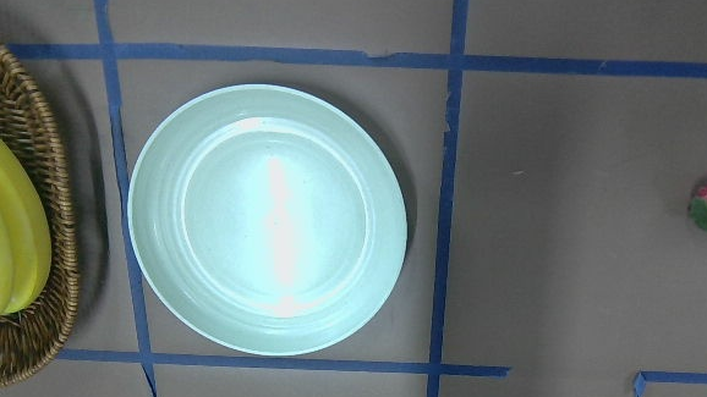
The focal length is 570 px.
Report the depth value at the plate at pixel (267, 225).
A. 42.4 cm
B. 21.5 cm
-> A
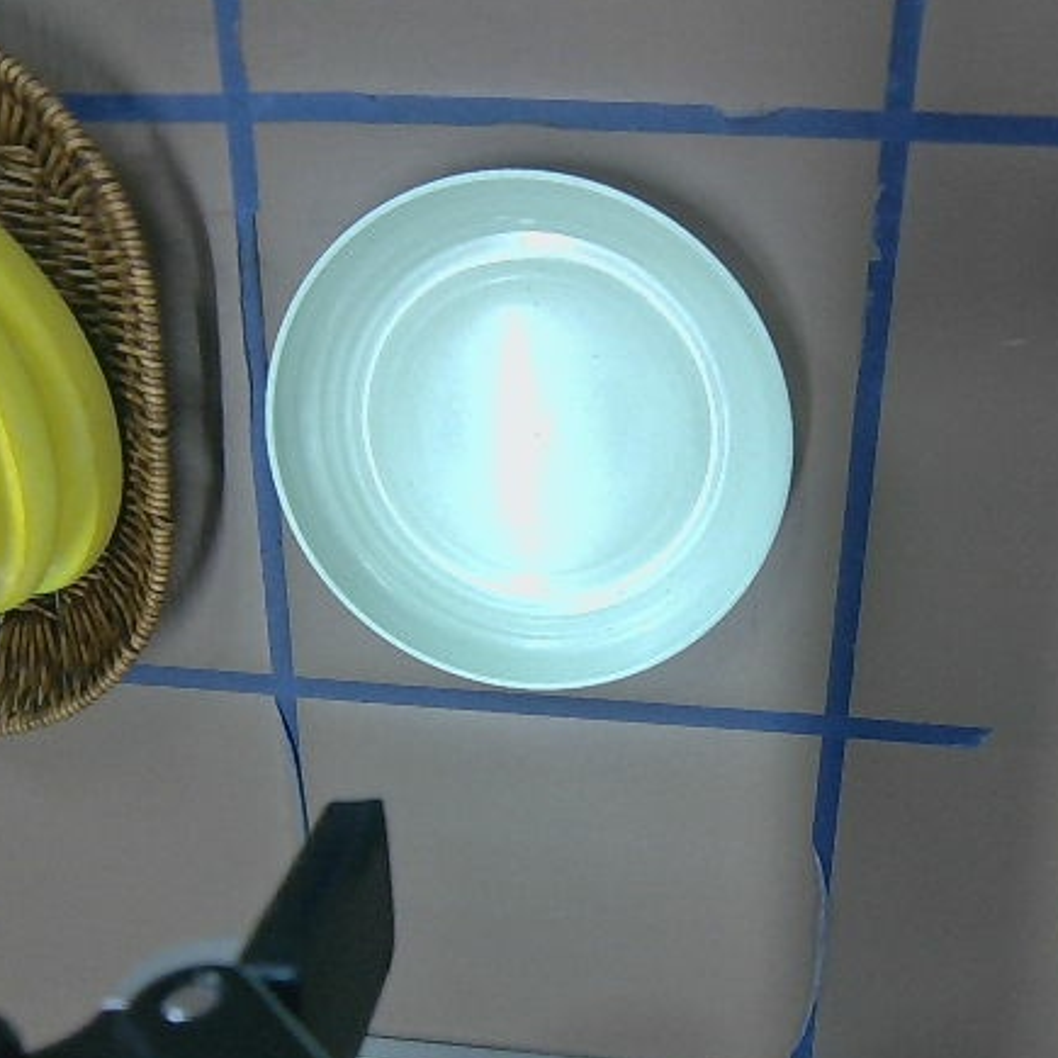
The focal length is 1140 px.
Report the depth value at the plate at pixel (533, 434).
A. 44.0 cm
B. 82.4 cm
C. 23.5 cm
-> A
